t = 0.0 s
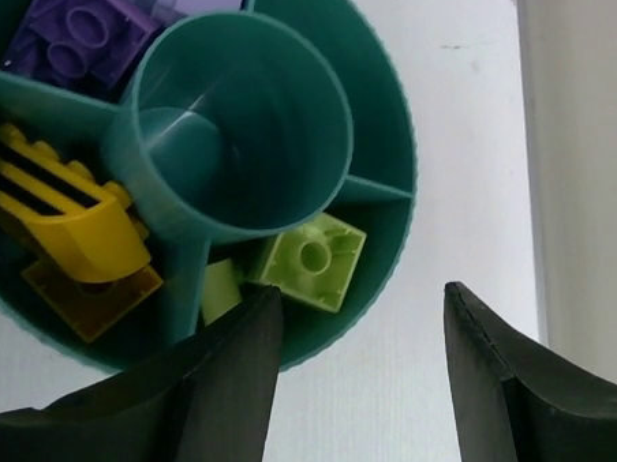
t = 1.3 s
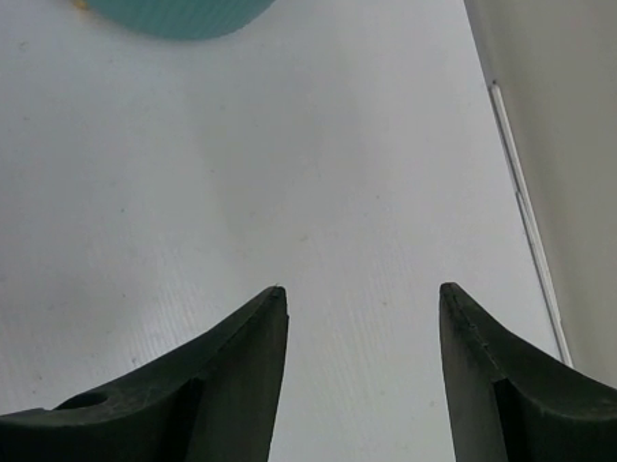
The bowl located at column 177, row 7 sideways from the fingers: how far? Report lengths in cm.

left 9.2cm

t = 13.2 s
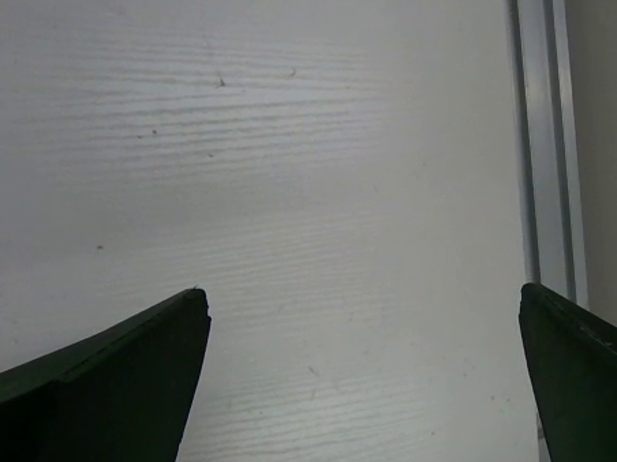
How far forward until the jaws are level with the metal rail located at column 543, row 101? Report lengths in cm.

21.9cm

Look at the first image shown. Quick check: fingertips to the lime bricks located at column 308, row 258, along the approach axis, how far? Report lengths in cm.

3.6cm

